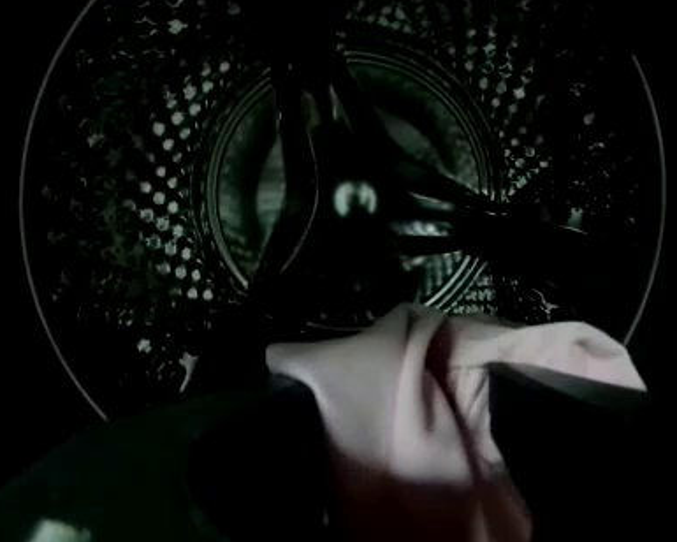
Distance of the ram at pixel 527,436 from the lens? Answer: No ram in view, so I can't say.
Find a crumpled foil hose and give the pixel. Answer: I can't find the crumpled foil hose in this picture.
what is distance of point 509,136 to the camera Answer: 31 centimeters
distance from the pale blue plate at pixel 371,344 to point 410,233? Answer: I don't see a pale blue plate.
